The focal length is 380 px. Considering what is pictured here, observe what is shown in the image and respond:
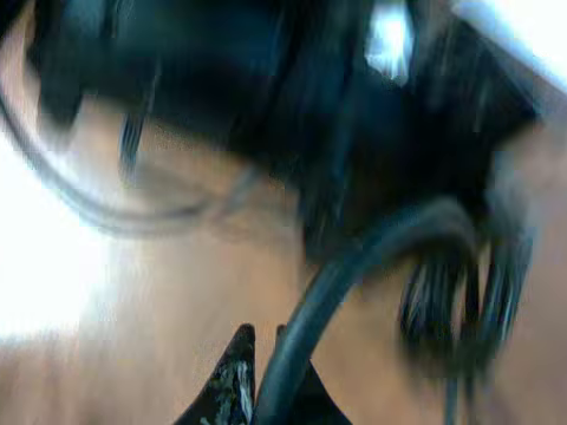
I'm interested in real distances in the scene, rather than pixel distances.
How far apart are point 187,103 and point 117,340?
274 mm

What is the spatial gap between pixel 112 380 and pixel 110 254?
113mm

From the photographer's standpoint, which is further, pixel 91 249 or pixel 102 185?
pixel 102 185

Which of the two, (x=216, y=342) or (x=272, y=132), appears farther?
(x=216, y=342)

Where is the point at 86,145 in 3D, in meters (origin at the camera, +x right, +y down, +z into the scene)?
(-0.224, -0.076, 0.425)

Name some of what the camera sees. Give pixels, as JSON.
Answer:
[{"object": "single black cord", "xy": [364, 255]}, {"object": "blurred coil", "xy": [457, 300]}]

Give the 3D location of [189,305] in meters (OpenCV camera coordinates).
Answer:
(-0.081, 0.079, 0.325)

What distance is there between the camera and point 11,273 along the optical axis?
1.090 ft

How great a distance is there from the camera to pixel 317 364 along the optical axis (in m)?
0.304

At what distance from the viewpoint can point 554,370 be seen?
1.024ft

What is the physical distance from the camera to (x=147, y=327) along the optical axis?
0.312 m

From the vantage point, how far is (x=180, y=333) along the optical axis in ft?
1.020

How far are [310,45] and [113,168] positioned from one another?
369 millimetres

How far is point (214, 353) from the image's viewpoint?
303mm

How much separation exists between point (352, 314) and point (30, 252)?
0.299 meters

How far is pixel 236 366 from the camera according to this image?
0.071 meters

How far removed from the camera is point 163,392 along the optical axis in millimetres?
285

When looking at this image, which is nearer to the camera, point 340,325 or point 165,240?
point 340,325
